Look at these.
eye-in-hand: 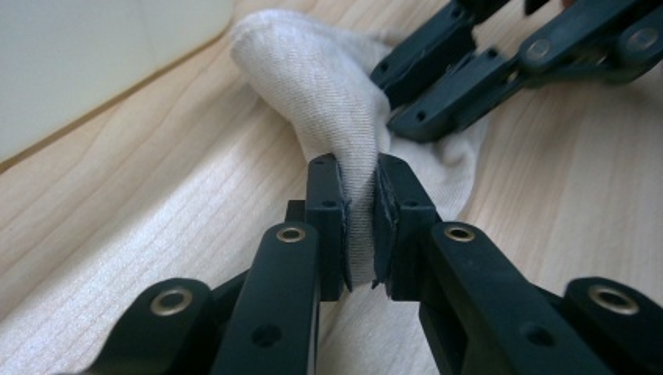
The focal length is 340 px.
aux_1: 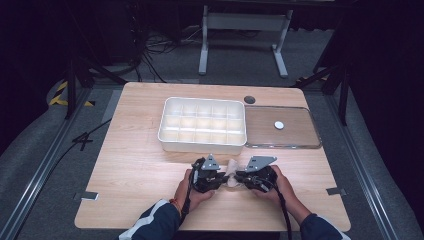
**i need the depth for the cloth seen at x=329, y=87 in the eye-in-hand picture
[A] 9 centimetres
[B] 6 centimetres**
A

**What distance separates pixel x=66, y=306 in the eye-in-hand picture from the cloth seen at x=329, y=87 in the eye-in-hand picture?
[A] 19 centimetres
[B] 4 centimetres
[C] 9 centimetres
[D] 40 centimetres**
C

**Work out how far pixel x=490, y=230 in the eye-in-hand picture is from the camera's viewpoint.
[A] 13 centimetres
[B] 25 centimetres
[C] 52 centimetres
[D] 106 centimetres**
A

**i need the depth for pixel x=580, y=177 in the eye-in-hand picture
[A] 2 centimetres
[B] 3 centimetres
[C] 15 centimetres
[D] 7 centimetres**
C

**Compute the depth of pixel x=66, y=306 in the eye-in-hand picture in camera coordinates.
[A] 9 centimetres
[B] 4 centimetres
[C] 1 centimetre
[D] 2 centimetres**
A

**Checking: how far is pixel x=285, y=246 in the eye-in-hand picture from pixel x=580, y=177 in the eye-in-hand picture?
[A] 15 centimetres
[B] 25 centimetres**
A

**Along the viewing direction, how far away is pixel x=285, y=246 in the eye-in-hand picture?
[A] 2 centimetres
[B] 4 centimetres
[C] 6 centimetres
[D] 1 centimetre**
C

